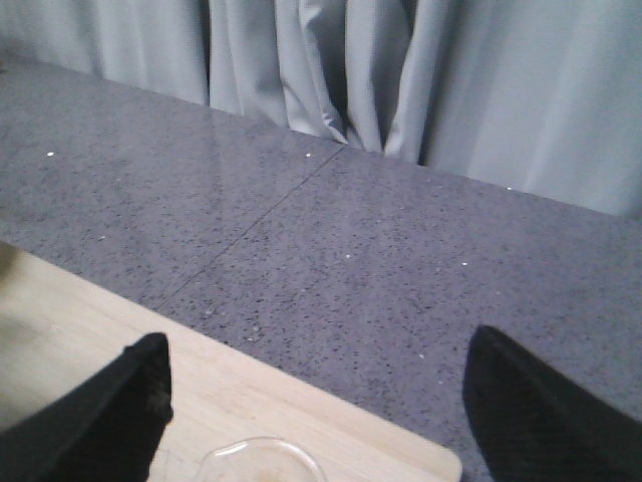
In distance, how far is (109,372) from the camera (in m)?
0.092

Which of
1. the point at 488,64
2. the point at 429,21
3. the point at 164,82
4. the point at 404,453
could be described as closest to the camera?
the point at 404,453

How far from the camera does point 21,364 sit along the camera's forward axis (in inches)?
10.84

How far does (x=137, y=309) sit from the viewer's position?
0.312m

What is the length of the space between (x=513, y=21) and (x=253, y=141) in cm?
29.2

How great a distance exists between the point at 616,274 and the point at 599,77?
0.550 feet

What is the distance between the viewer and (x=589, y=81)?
16.88 inches

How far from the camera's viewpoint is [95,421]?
0.255 feet

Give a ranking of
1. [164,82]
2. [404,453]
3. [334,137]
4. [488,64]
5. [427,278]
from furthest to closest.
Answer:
[164,82], [334,137], [488,64], [427,278], [404,453]

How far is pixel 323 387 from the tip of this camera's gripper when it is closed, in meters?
0.186

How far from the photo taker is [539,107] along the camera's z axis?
47.2 centimetres

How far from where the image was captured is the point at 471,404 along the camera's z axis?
0.114 meters

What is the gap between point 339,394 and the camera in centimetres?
29.0

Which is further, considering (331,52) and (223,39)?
(223,39)

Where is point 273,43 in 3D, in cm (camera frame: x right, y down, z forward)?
(-5.9, -21.2, 56.2)

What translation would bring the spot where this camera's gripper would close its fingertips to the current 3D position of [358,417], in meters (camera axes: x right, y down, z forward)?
(0.017, 0.066, 0.140)

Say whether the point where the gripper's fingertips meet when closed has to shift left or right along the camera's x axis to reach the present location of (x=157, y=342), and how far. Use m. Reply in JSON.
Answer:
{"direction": "left", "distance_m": 0.036}

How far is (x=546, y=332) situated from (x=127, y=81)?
0.616 m

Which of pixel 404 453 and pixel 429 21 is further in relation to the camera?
pixel 429 21

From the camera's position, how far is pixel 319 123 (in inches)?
22.45

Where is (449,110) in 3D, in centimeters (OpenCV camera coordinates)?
(13.4, -12.8, 52.7)

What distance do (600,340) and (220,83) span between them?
493mm

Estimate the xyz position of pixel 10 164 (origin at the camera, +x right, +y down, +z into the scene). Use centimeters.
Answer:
(-31.2, -6.6, 49.2)

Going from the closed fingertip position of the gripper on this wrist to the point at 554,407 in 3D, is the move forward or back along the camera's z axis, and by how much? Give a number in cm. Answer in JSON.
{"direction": "back", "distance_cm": 3.8}

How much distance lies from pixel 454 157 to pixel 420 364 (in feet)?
0.989

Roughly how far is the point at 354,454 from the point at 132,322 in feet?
0.510

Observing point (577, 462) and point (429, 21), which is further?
point (429, 21)
